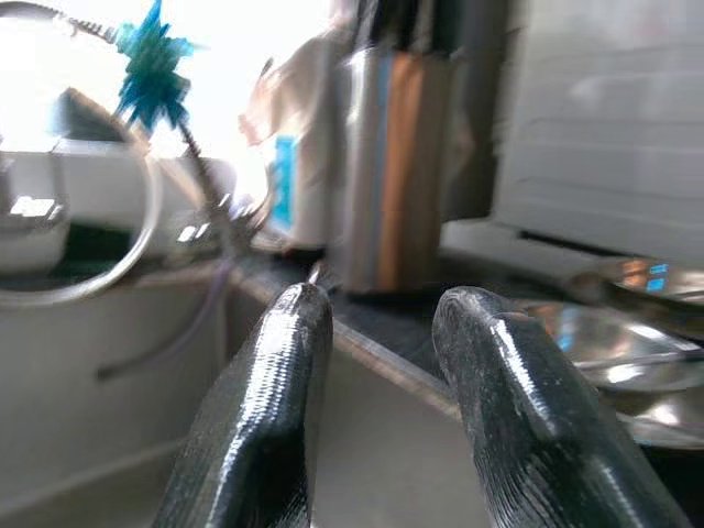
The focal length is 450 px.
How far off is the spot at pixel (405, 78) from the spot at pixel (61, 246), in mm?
About 400 mm.
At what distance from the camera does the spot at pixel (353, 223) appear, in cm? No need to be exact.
Its depth is about 44 cm.
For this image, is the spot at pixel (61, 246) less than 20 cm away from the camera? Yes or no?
no
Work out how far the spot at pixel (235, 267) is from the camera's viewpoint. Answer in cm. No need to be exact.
Roughly 53 cm.
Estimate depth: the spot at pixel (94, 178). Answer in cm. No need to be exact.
It's 48 cm away.
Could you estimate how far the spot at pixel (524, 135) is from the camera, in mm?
670 mm or so.
